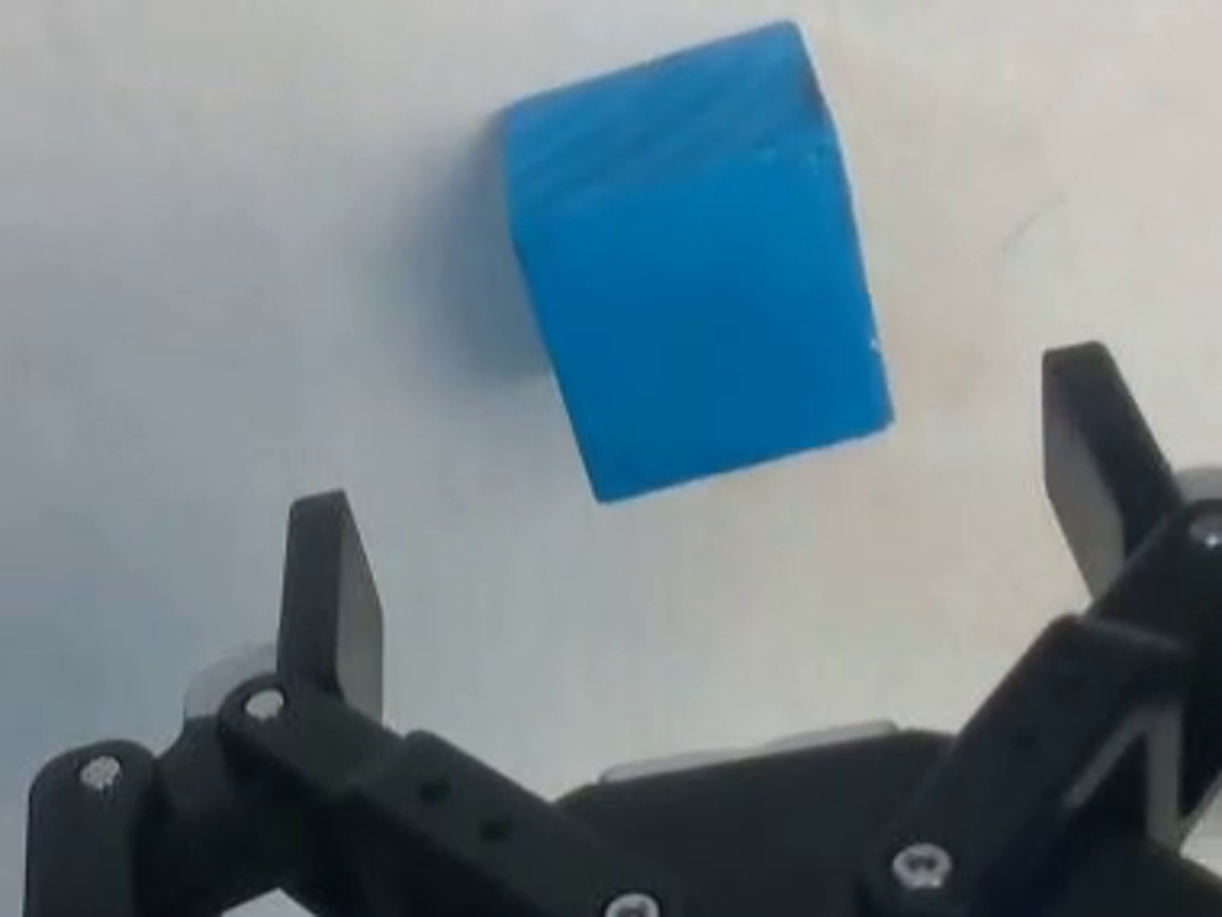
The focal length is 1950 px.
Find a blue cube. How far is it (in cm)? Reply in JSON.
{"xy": [683, 220], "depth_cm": 28.5}
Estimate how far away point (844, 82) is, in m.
0.325
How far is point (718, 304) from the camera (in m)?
0.293
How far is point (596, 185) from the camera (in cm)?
29.1
